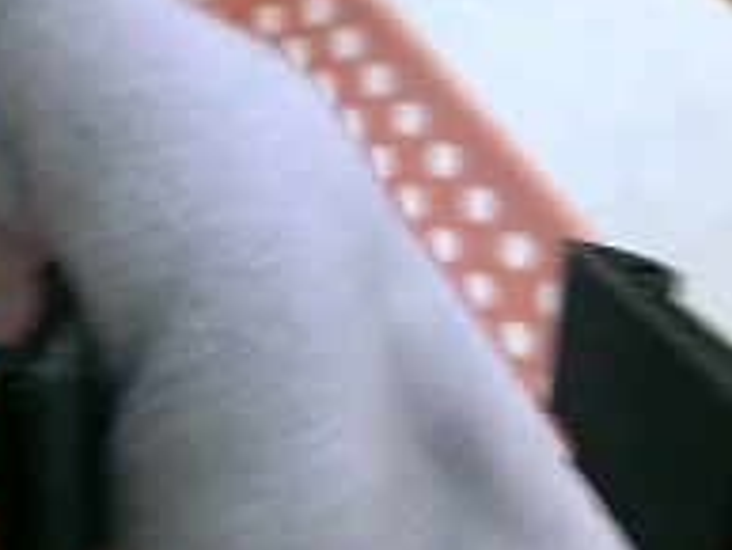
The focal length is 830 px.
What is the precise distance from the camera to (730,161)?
0.48 m

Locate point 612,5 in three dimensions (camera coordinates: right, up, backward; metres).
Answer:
(0.160, 0.178, -0.563)

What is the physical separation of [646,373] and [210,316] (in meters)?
0.04

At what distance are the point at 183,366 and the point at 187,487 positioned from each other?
0.036 ft

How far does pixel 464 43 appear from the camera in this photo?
0.42 m

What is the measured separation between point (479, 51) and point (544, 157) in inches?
3.00

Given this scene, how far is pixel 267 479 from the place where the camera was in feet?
0.24

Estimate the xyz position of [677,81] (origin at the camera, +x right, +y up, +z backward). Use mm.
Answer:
(186, 118, -523)

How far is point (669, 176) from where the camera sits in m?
0.43

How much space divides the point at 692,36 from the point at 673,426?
0.57 m

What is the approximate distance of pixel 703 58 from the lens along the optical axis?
1.880 feet

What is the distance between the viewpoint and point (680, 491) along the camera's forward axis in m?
0.08

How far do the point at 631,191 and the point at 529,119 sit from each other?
0.06 meters

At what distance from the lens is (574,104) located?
1.435 ft

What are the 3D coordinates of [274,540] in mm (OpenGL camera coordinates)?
(-8, -24, -74)

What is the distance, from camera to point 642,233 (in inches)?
15.12

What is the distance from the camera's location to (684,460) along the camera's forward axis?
0.266 ft
